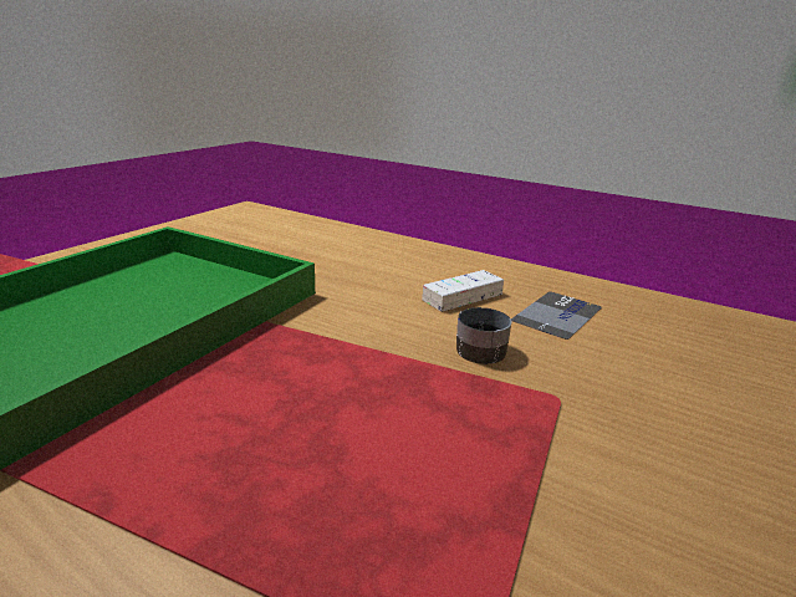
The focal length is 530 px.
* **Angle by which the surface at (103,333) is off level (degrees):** 0
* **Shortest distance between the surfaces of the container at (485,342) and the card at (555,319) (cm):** 4
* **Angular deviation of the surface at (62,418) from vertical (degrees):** 0
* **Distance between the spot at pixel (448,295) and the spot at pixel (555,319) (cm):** 10
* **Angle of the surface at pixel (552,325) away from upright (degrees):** 90
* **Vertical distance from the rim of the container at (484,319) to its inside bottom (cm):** 2
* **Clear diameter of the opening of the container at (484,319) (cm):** 4
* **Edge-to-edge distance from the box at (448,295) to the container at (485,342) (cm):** 5
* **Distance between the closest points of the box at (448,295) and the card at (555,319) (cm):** 3
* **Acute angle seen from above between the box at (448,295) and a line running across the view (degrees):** 34
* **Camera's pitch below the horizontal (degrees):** 25
